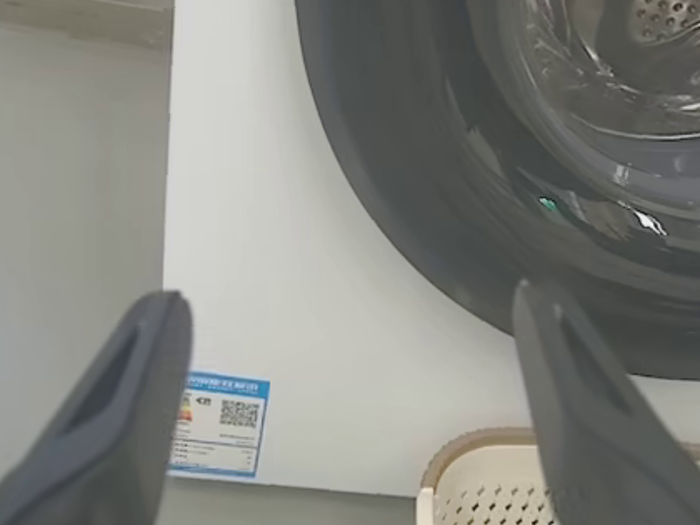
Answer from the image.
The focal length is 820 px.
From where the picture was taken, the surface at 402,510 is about 66.1 cm away.
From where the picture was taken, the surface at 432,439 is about 60.1 cm away.
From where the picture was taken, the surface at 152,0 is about 118.4 cm away.
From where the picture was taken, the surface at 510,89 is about 43.8 cm away.
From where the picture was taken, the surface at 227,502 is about 64.7 cm away.
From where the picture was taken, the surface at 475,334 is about 54.0 cm away.
